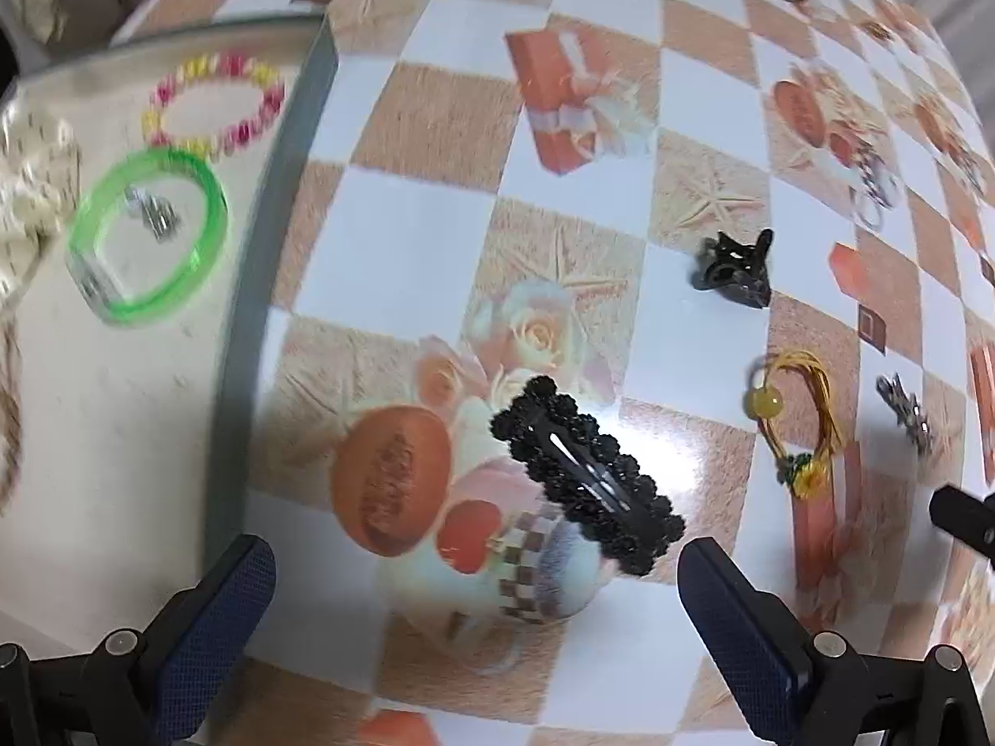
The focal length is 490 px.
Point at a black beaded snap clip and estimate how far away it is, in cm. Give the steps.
Pixel: (585, 473)
Edge pixels: (559, 506), (619, 446)
Size in pixels = √((619 - 559)² + (506 - 446)²) = 85 px
True size ≈ 3.0 cm
Distance = focal length × true size / size in pixels = 490 × 3.0 / 85 = 17.3 cm
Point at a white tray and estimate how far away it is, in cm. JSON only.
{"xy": [92, 475], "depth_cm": 15.2}
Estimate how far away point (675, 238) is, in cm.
18.7
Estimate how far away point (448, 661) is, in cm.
16.1
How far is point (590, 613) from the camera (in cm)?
16.6
